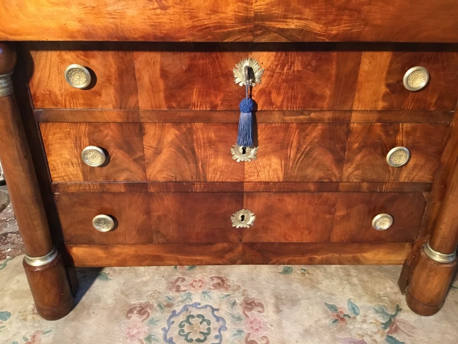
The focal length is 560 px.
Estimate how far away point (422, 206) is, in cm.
131.3
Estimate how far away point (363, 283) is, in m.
1.48
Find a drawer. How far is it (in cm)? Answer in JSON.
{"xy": [219, 164], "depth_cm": 125.9}
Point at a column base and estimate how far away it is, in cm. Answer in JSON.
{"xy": [50, 289], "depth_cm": 131.0}
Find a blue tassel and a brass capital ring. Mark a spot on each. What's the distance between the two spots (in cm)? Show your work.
Blue tassel: pixel (245, 124), depth ~ 117.8 cm
Brass capital ring: pixel (41, 258), depth ~ 128.4 cm
Offset across the image ~ 55.5 cm
Depth offset = 128.4 - 117.8 = 10.6 cm
Straight-line distance = sqrt(offset across the image**2 + depth offset**2) = sqrt(55.5**2 + 10.6**2) = 56.5 cm
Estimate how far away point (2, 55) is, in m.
1.08
